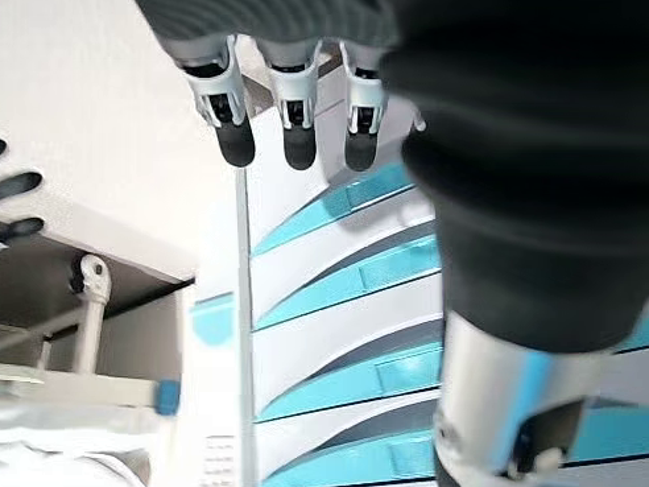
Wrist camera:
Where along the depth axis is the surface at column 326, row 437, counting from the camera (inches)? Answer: Close to 16.3 inches.
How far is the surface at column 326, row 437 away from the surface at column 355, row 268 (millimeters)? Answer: That's roughly 192 millimeters.
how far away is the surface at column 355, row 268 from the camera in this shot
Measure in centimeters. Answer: Close to 48.4 centimeters.
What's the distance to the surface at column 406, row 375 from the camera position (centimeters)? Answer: Maybe 39.2 centimeters.
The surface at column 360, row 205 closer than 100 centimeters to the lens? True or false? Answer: true
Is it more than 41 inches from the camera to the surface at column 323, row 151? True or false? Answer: false
